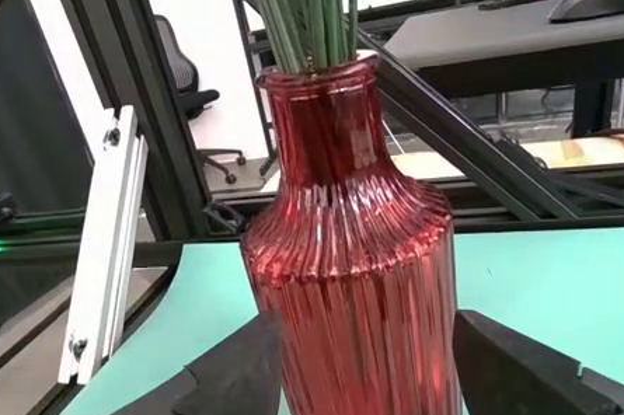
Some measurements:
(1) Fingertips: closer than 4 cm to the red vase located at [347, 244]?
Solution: yes
